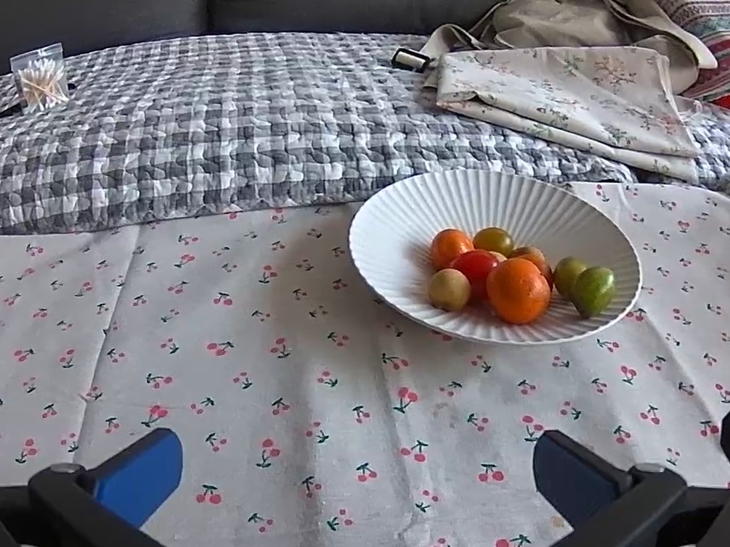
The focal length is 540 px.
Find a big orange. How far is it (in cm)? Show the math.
Position in the image: (516, 286)
Endpoints: (497, 266), (537, 317)
Apparent size = √((537 − 497)² + (317 − 266)²) = 65 px
True size ≈ 4.1 cm
Depth = focal length × true size ÷ apparent size = 540 × 4.1 ÷ 65 = 34.1 cm
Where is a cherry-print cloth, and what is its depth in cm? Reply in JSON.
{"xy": [354, 442], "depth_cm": 29.7}
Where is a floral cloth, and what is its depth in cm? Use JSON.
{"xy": [604, 102], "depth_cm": 57.9}
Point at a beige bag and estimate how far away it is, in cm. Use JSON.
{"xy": [564, 14], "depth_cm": 69.4}
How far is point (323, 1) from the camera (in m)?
0.81
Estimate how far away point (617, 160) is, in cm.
50.7
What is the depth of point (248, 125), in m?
0.49
